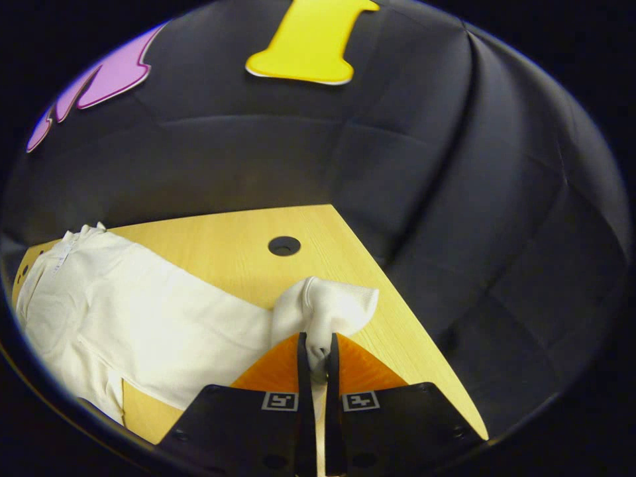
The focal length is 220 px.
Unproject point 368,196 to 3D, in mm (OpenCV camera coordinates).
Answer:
(116, -111, 475)

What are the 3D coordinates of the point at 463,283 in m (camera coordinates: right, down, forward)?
(0.379, 0.128, 0.449)

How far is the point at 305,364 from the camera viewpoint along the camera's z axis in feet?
0.310

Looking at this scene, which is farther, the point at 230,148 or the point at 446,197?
the point at 446,197

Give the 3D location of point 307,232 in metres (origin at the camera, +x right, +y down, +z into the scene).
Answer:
(-0.019, -0.013, 0.398)

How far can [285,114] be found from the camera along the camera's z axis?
286mm

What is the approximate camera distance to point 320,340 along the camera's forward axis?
0.405ft

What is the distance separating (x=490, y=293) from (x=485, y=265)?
0.323ft

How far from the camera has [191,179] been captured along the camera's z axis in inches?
12.80

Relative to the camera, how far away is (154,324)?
0.188m

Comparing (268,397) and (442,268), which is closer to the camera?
(268,397)

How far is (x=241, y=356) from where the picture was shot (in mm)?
179

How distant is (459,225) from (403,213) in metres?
0.147

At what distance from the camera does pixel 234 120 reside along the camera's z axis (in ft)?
0.870

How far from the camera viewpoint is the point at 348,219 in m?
0.522

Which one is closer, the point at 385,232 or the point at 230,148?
the point at 230,148

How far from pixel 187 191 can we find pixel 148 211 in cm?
11.6

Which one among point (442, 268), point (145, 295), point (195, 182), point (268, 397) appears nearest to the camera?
point (268, 397)

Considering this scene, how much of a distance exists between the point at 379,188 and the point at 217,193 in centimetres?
34.7

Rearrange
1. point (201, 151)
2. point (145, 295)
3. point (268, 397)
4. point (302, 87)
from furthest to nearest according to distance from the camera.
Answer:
point (201, 151)
point (302, 87)
point (145, 295)
point (268, 397)

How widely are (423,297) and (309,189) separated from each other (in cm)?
44.8

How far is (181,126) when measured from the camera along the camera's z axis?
0.235 meters

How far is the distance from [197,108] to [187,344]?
1.186 ft
